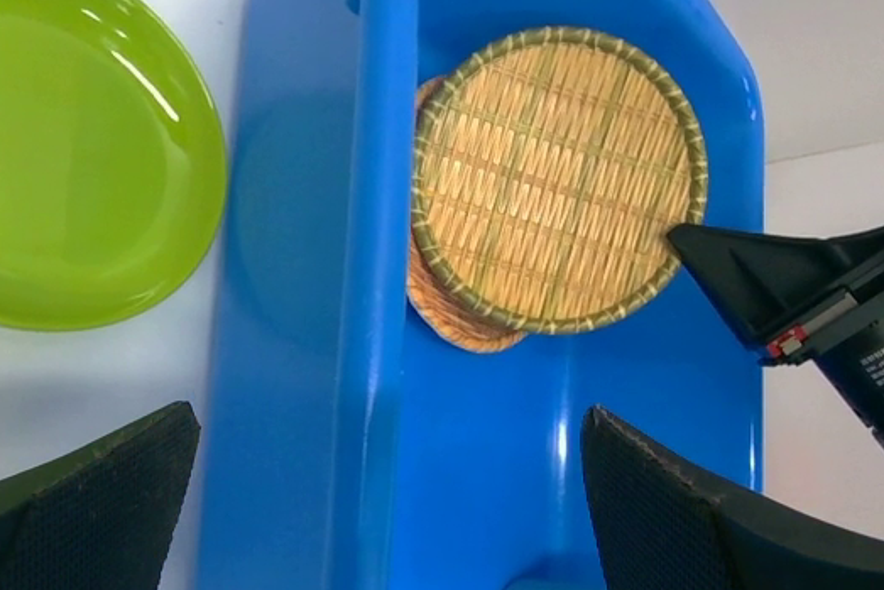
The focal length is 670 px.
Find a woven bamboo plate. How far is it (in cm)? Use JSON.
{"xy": [558, 147], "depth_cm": 39.1}
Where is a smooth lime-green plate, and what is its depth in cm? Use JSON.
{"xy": [48, 158], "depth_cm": 26.4}
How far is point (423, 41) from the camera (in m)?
0.405
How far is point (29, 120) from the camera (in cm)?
26.0
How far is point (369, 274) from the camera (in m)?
0.203
